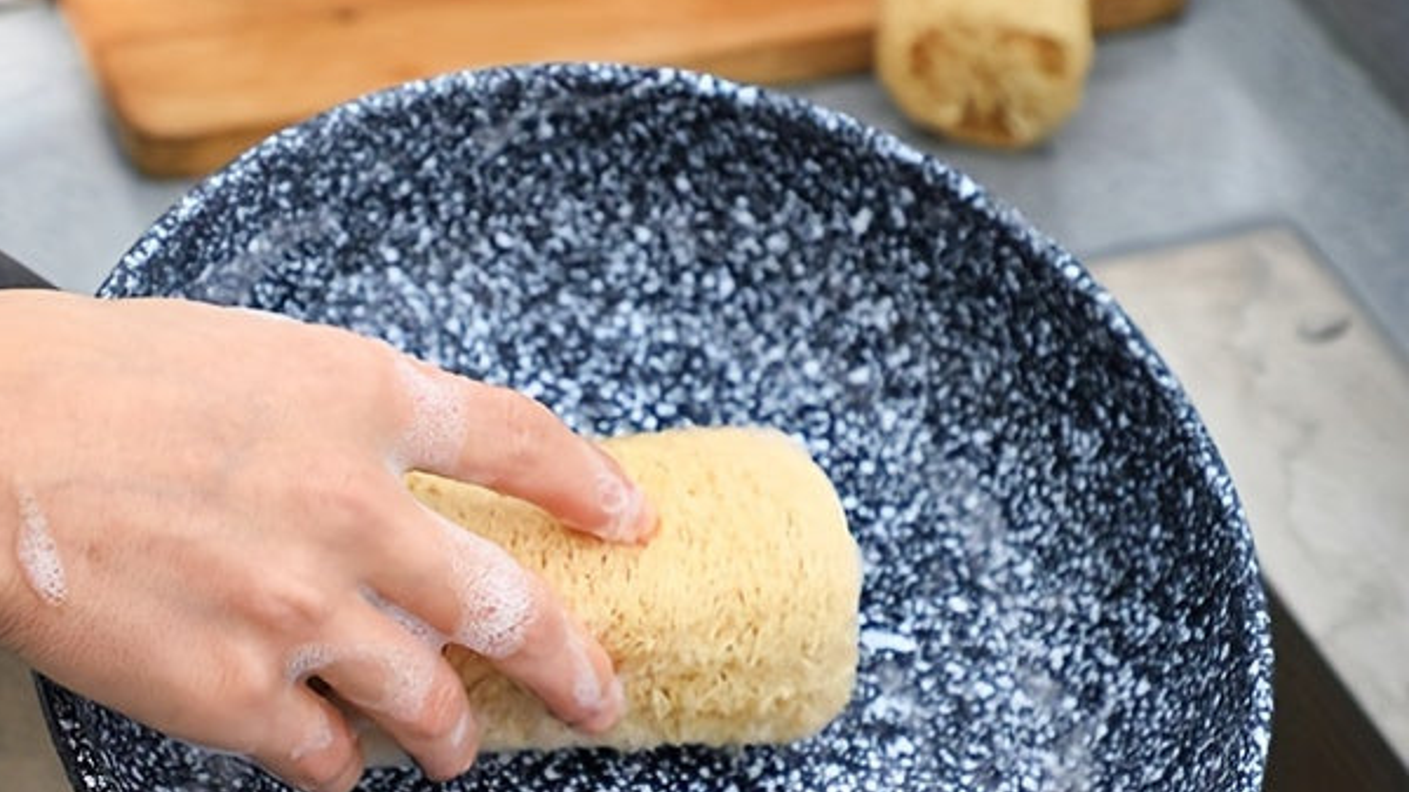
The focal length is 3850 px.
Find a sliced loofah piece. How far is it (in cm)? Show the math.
Pixel: (693, 595)
Edges: (459, 652), (858, 576)
Span in pixels = sqrt((858 - 459)**2 + (652 - 576)**2) = 406 px
True span ~ 8.5 cm
Depth = focal length * true span / span in pixels = 3850 * 8.5 / 406 = 80.6 cm
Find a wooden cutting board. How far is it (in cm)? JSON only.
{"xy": [423, 10], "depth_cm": 107.1}
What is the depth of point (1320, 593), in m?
0.91
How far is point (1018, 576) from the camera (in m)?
0.85
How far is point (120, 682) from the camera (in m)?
0.73
